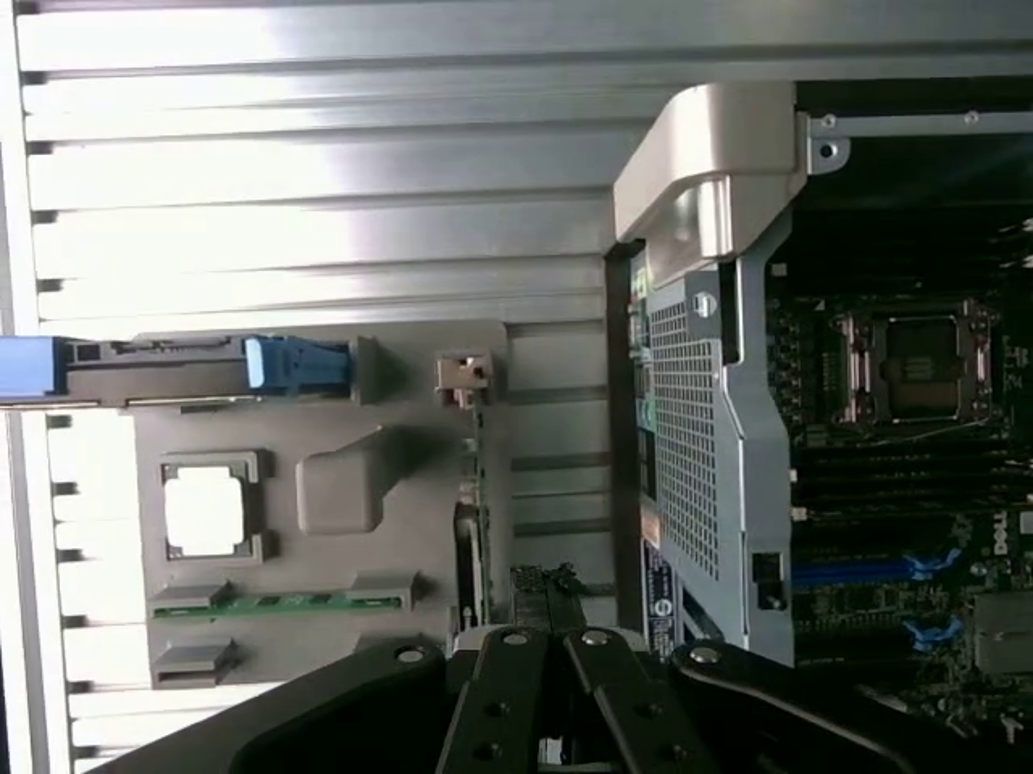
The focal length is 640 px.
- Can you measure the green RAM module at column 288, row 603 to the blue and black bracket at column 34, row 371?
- 7.6 in.
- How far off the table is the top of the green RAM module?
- 1.2 in.
